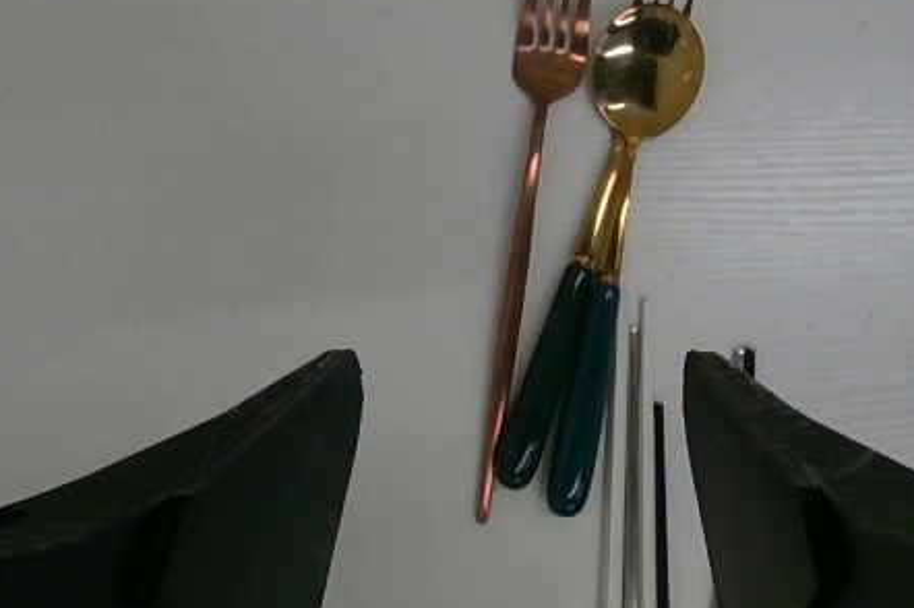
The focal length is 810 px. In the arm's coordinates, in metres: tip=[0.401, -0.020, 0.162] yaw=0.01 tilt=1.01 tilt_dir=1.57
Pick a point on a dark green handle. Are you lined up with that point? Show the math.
Dark green handle: at (530, 418)
Spot straight below the gripper: (530, 373)
Error right in the image ≈ 0.000 m
Error up in the image ≈ -0.016 m
Image right, in the arm's axes = (cos(yaw), sin(yaw)) = (cos(0.01), sin(0.01)) = (1.000, 0.010)
Image up, in the arm's axes = (-sin(yaw), cos(yaw)) = (-0.010, 1.000)
Move = error right × image right + error up × image up = 0.000 × (1.000, 0.010) + (-0.016) × (-0.010, 1.000) = (0.000, -0.016) m
New position = tip + move = (0.401, -0.020) + (0.000, -0.016) = (0.401, -0.036) m
Length of the move = √(0.000² + (-0.016)²) = 0.016 m
Lined up (within 0.02 m)? 0.016 < 0.02, so yes
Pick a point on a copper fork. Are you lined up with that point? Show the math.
Copper fork: at (549, 42)
Spot straight below the gripper: (530, 373)
Error right in the image ≈ 0.008 m
Error up in the image ≈ 0.121 m
Image right, in the arm's axes = (cos(yaw), sin(yaw)) = (cos(0.01), sin(0.01)) = (1.000, 0.010)
Image up, in the arm's axes = (-sin(yaw), cos(yaw)) = (-0.010, 1.000)
Move = error right × image right + error up × image up = 0.008 × (1.000, 0.010) + 0.121 × (-0.010, 1.000) = (0.007, 0.121) m
New position = tip + move = (0.401, -0.020) + (0.007, 0.121) = (0.408, 0.101) m
Length of the move = √(0.007² + 0.121²) = 0.121 m
Lined up (within 0.02 m)? 0.121 ≥ 0.02, so no
